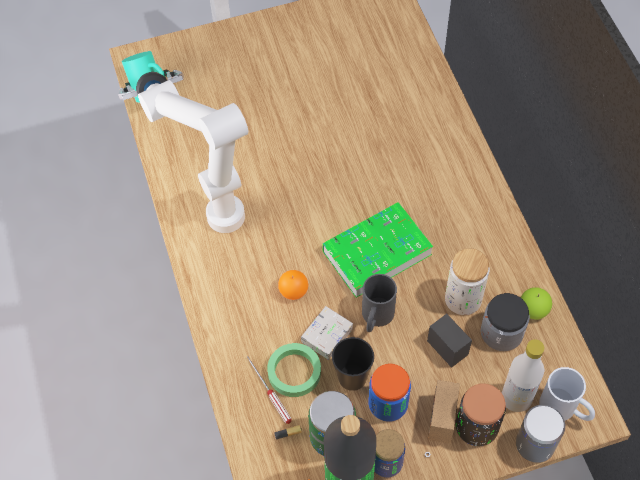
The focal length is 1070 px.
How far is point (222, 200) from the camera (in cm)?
217.0
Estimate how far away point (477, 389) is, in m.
1.938
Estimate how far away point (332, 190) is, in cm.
230.3
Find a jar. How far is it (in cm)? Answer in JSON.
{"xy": [505, 322], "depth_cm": 203.0}
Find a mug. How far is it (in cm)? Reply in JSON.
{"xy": [378, 293], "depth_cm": 215.1}
